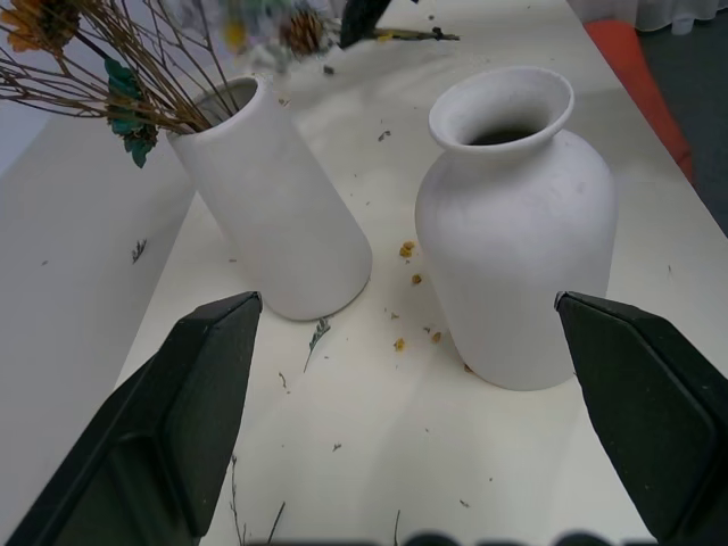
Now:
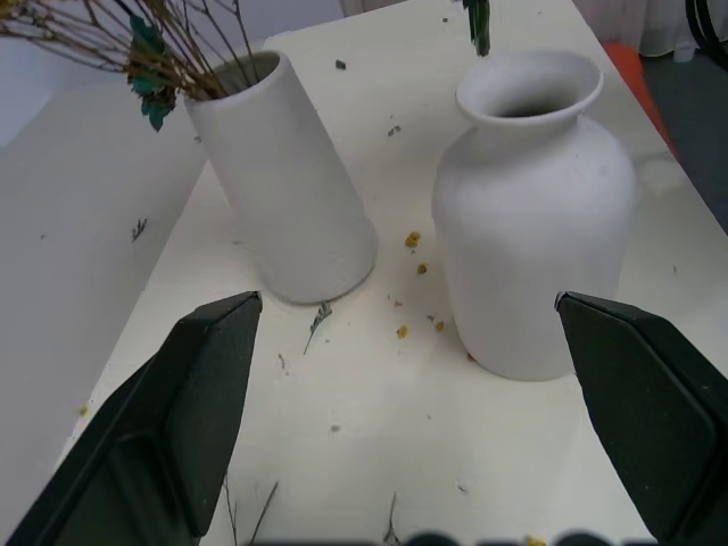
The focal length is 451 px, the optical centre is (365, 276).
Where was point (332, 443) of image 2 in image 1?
[335, 460]
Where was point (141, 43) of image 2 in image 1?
[117, 86]
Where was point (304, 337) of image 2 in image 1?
[303, 354]
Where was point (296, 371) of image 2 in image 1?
[297, 389]
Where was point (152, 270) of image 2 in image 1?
[154, 292]
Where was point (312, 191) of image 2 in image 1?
[300, 212]
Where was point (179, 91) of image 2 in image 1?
[159, 127]
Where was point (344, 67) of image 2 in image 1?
[332, 72]
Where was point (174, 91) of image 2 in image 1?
[154, 128]
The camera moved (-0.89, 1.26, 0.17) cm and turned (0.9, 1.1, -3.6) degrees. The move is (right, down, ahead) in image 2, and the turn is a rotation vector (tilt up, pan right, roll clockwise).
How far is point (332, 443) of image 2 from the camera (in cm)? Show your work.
In image 1: (335, 460)
Lens distortion: small
Corrected for the turn = (335, 460) rotated by (-0.9, -1.1, 3.6) degrees = (314, 466)
Parallax in y = 466 - 443 = 23 px
Pixels from centre = 466 - 276 = 190 px
Depth = (focal length * move down - pixels from centre * move ahead) / parallax = (451 * 1.26 - 190 * 0.17) / 23 = (568.26 - 32.3) / 23 = 535.96 / 23 = 23.3 cm
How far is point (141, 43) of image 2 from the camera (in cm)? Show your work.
In image 1: (117, 86)
Lens distortion: small
Corrected for the turn = (117, 86) rotated by (-0.9, -1.1, 3.6) degrees = (120, 77)
Parallax in y = 77 - 43 = 34 px
Pixels from centre = 77 - 276 = -199 px
Depth = (focal length * move down - pixels from centre * move ahead) / parallax = (451 * 1.26 - (-199) * 0.17) / 34 = (568.26 - (-33.83)) / 34 = 602.09 / 34 = 17.7 cm
